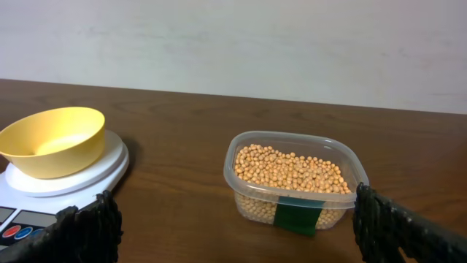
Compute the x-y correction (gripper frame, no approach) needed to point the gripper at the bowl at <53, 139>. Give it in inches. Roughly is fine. In the end effector's frame, pointing the fingers straight at the bowl at <53, 139> calls for a shift of 10 inches to the left and 3 inches down.
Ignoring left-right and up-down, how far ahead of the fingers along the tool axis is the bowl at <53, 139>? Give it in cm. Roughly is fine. Looks like 23 centimetres.
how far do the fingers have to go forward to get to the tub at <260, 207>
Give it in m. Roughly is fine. 0.13 metres along the approach axis.
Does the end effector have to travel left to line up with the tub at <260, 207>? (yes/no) No
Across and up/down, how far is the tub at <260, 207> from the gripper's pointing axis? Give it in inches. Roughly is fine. The in-plane displacement from the gripper axis to the tub at <260, 207> amounts to 1 inch to the right and 5 inches down.
